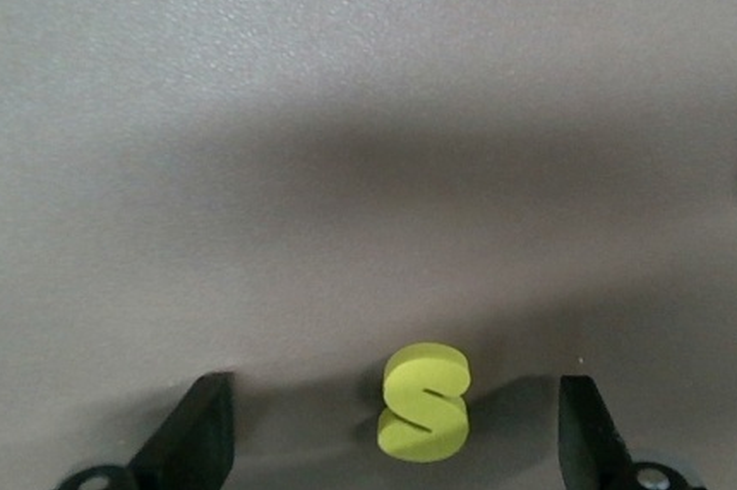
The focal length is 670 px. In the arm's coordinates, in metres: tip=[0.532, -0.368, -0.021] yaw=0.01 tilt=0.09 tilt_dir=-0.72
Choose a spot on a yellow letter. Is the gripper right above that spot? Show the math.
Yellow letter: at (425, 379)
Going straight down, the gripper lands at: (395, 398)
Offset right in the image ≈ 0.007 m
Offset up in the image ≈ 0.014 m
Image right, in the arm's axes = (cos(yaw), sin(yaw)) = (cos(0.01), sin(0.01)) = (1.000, 0.010)
Image up, in the arm's axes = (-sin(yaw), cos(yaw)) = (-0.010, 1.000)
Move = offset right · image right + offset up · image up = 0.007 · (1.000, 0.010) + 0.014 · (-0.010, 1.000) = (0.007, 0.014) m
New position = tip + move = (0.532, -0.368) + (0.007, 0.014) = (0.539, -0.354) m
Length of the move = √(0.007² + 0.014²) = 0.016 m
Lined up (within 0.02 m)? 0.016 < 0.02, so yes
